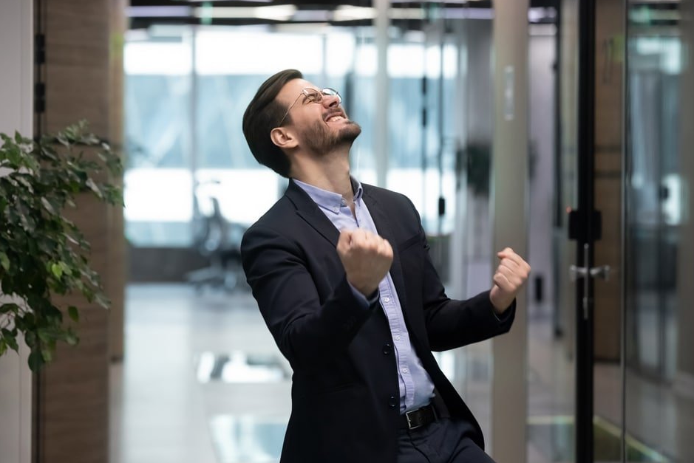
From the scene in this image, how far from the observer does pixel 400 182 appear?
7.11 meters

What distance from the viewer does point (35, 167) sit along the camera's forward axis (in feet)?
9.25

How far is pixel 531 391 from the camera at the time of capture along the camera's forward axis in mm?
6479

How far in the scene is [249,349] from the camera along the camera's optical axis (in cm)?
823

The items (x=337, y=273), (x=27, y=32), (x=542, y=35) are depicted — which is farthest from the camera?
(x=542, y=35)

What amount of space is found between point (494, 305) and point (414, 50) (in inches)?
138

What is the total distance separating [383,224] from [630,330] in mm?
1848

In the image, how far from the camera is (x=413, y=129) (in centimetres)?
665

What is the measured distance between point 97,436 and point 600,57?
8.20 ft

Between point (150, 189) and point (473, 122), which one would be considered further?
point (150, 189)

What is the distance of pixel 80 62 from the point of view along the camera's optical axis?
3.82 m

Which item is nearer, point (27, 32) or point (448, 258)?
point (27, 32)

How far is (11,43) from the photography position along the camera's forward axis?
11.4 ft

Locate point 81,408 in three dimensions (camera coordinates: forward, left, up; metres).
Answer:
(3.86, 1.05, -0.70)

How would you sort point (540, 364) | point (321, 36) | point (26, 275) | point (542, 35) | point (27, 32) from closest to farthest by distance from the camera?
point (26, 275)
point (27, 32)
point (540, 364)
point (542, 35)
point (321, 36)

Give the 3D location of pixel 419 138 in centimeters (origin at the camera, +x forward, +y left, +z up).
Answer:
(621, -46, 59)

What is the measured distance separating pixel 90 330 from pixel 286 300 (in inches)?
87.3

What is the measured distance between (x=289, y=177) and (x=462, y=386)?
2958mm

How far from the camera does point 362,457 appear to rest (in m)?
2.02

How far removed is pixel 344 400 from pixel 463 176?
2.71 m

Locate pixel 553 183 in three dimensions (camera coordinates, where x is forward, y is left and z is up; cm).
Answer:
(910, -192, 45)

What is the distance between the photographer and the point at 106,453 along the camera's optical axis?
399 centimetres

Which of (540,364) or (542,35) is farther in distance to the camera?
(542,35)
